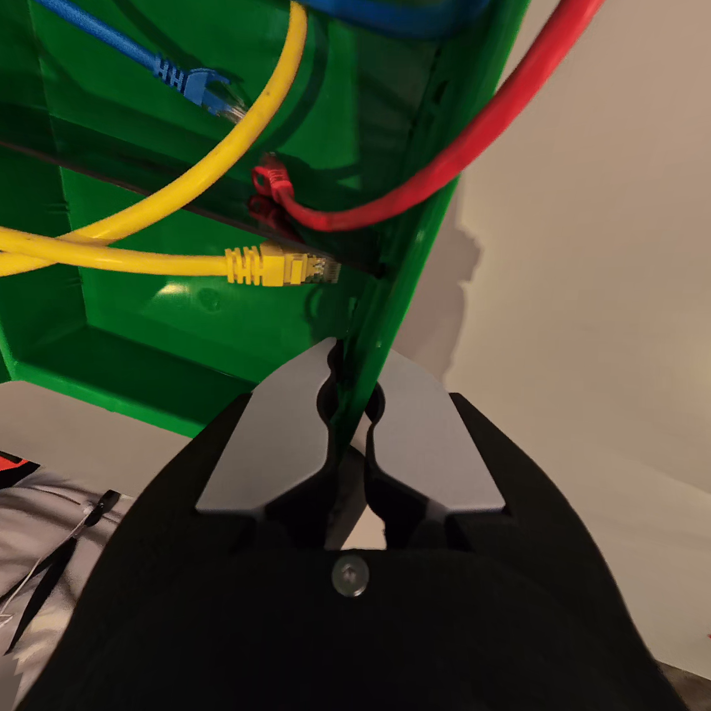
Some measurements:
Is the point at x=446, y=561 out past 10 cm from the camera?
no
what depth is the point at x=58, y=182 at
Use centimeters. No need to be exact.
17 cm
Tell me the distance from the viewpoint to the point at x=600, y=363. Use centimeters. No need to be exact.
18 cm
what depth is the point at x=197, y=471 at
Use centimeters. No need to be exact.
7 cm
Determine the additional camera distance of the point at x=153, y=99 over the point at x=350, y=430. Use centimeters. No need to be exact.
4 cm
Now find how far the point at x=446, y=561 is from the point at x=153, y=99. Use centimeters. No need to be exact.
21 cm
is the camera less than 4 cm away from the point at x=454, y=145
no
